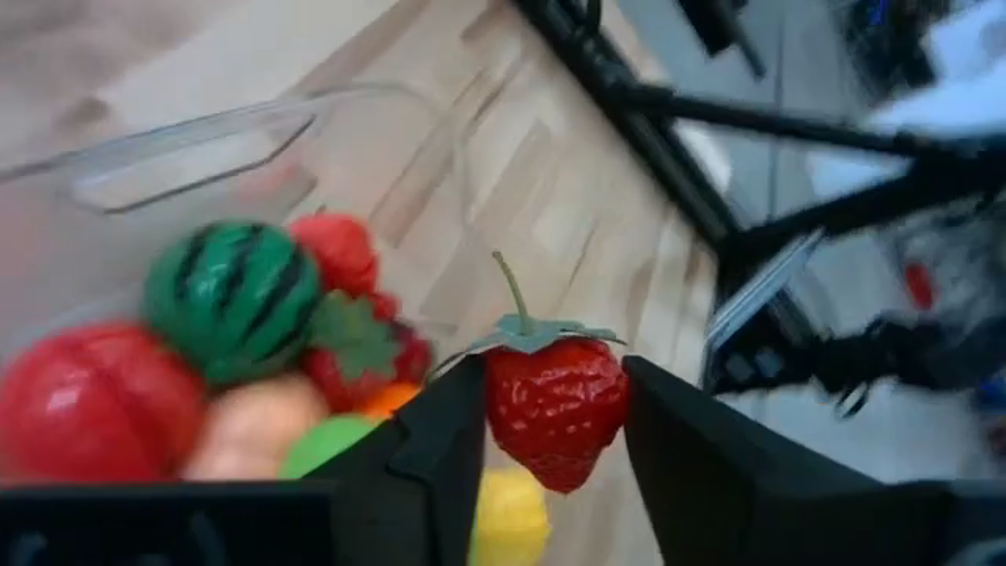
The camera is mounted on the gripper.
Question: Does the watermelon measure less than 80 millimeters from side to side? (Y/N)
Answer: Y

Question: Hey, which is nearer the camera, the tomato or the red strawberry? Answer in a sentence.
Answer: The nearer to the camera, of the tomato and the red strawberry, is the red strawberry.

